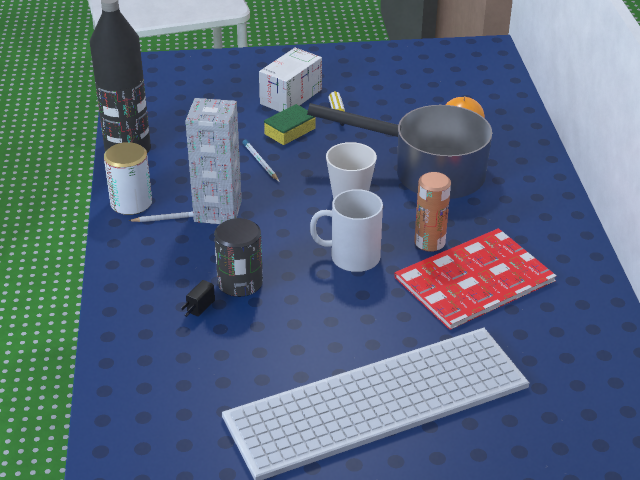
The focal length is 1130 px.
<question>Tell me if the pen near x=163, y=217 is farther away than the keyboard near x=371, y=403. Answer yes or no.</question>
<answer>yes</answer>
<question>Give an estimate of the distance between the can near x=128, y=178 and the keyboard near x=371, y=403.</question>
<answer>Just about 0.62 meters.</answer>
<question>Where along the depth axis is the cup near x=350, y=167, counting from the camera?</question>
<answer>Approximately 2.05 meters.</answer>
